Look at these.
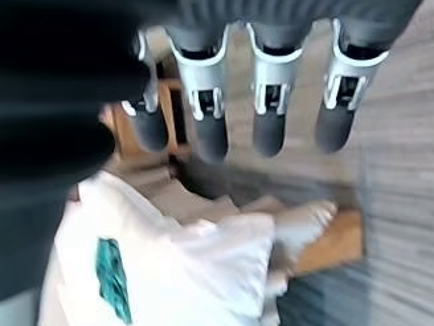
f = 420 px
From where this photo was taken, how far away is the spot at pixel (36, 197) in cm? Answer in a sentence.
The estimated depth of the spot at pixel (36, 197) from the camera is 7.5 centimetres.

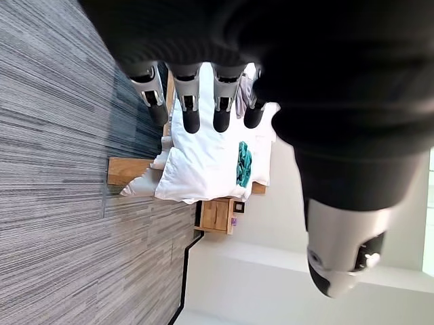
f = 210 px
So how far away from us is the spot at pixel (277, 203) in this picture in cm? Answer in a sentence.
As far as I can tell, the spot at pixel (277, 203) is 239.7 centimetres from the camera.

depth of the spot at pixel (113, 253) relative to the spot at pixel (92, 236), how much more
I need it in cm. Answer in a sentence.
The distance from the camera to the spot at pixel (113, 253) exceeds that to the spot at pixel (92, 236) by 13.4 centimetres.

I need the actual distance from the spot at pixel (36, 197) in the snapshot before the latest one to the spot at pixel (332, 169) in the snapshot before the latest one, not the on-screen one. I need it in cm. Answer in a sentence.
From the spot at pixel (36, 197) in the snapshot before the latest one to the spot at pixel (332, 169) in the snapshot before the latest one it is 110.4 centimetres.

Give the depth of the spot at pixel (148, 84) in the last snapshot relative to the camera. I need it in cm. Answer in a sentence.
Seen from the camera, the spot at pixel (148, 84) in the last snapshot lies at a depth of 12.1 centimetres.

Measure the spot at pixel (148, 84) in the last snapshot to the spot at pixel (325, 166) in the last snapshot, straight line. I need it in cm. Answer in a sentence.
The actual distance between the spot at pixel (148, 84) in the last snapshot and the spot at pixel (325, 166) in the last snapshot is close to 10.4 centimetres.

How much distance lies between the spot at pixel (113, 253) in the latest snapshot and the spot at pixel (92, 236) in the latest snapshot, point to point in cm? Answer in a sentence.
A string stretched from the spot at pixel (113, 253) in the latest snapshot to the spot at pixel (92, 236) in the latest snapshot would measure 18.2 centimetres.

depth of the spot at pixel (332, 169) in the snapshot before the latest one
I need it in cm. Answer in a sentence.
Looking through the camera, the spot at pixel (332, 169) in the snapshot before the latest one is about 112.3 centimetres away.

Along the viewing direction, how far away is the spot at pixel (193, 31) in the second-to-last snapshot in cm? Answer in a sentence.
In camera coordinates, the spot at pixel (193, 31) in the second-to-last snapshot has a depth of 9.5 centimetres.

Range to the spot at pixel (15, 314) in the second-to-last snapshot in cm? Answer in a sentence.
The z-distance from the camera to the spot at pixel (15, 314) in the second-to-last snapshot is 9.4 centimetres.

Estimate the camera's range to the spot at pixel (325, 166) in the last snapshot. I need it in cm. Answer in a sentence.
As far as I can tell, the spot at pixel (325, 166) in the last snapshot is 6.4 centimetres from the camera.

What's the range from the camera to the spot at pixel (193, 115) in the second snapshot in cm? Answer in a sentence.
The depth of the spot at pixel (193, 115) in the second snapshot is 17.2 centimetres.

